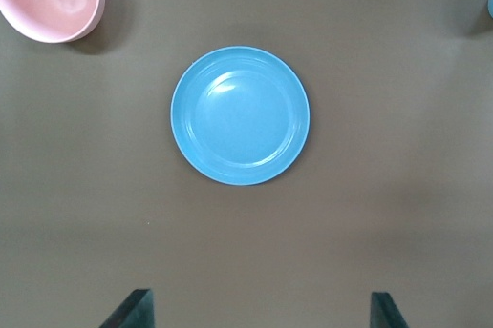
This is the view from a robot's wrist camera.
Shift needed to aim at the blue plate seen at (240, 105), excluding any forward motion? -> It needs 59 millimeters to the left and 105 millimeters up.
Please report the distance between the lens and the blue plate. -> 547 millimeters, roughly.
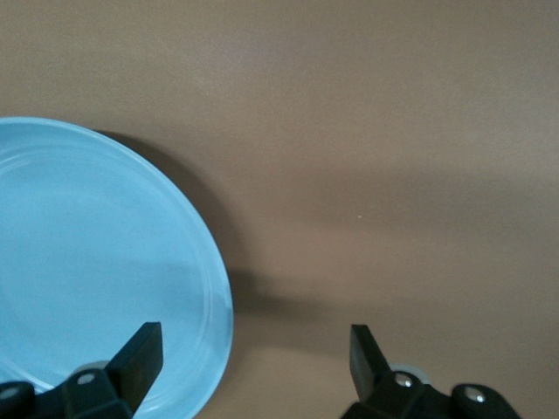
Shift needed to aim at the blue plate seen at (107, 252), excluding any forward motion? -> It needs 89 millimeters to the left and 32 millimeters up.
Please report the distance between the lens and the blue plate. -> 194 millimeters, roughly.
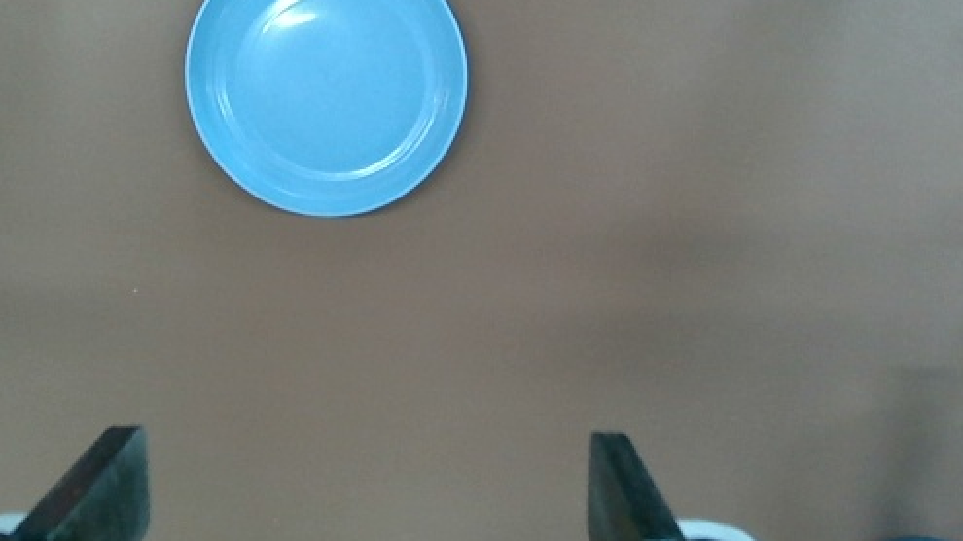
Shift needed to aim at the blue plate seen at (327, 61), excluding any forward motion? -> It needs 56 millimeters to the left and 98 millimeters up.
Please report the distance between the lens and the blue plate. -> 550 millimeters, roughly.
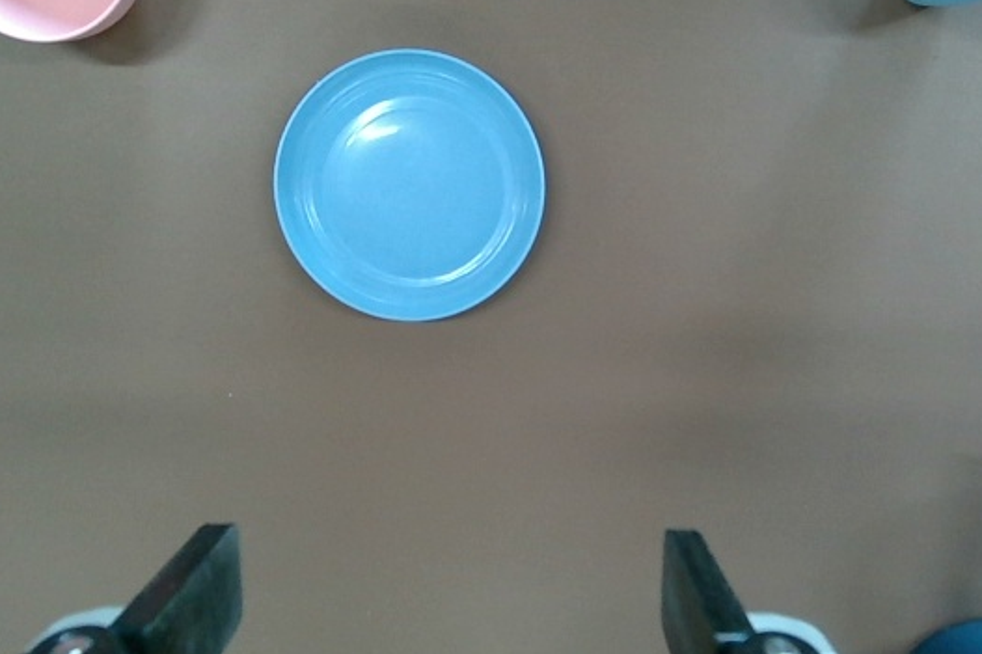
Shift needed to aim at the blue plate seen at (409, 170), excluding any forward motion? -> It needs 59 millimeters to the left and 101 millimeters up.
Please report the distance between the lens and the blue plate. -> 548 millimeters, roughly.
